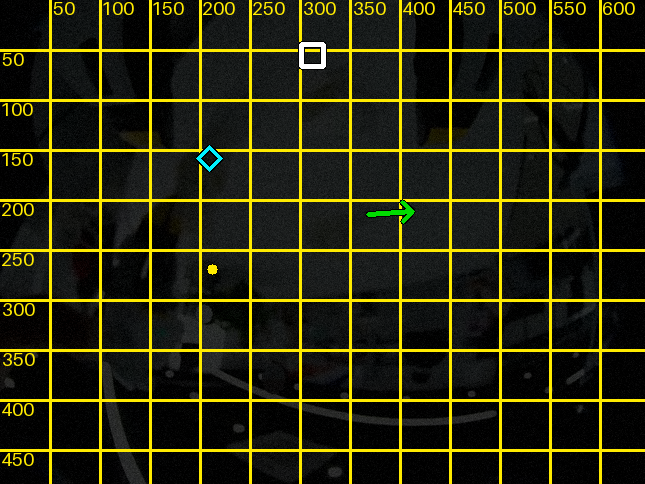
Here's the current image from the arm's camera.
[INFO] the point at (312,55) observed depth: 7 in.
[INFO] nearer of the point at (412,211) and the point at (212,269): The point at (412,211).
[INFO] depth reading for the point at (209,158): 9 in.
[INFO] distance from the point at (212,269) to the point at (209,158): 30 in.
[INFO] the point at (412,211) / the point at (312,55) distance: 15 in.
